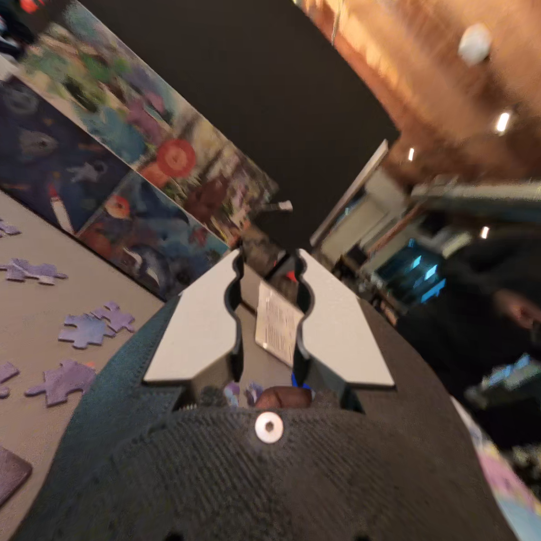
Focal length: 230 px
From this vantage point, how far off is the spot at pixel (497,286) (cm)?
73.1 cm

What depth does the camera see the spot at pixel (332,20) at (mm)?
3589 mm

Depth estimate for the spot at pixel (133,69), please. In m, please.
0.273 m

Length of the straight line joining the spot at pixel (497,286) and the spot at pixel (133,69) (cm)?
104.7 cm

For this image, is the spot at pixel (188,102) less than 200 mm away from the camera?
no

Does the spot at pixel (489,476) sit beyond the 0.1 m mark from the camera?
yes

